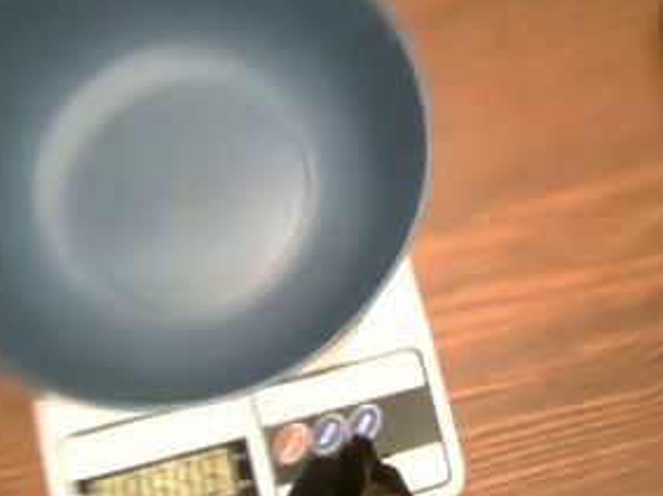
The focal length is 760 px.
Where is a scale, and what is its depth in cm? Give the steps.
Position in the image: (167, 480)
Endpoints: (51, 489), (441, 378)
Size in the image = sqrt((441 - 51)^2 + (489 - 378)^2) = 405 px
Physical size: about 15.5 cm
Distance from the camera = focal length * physical size / size in the image = 760 * 15.5 / 405 = 29.1 cm
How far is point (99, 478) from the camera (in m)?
0.288
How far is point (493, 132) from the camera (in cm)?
35.5
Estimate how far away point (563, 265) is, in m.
0.341
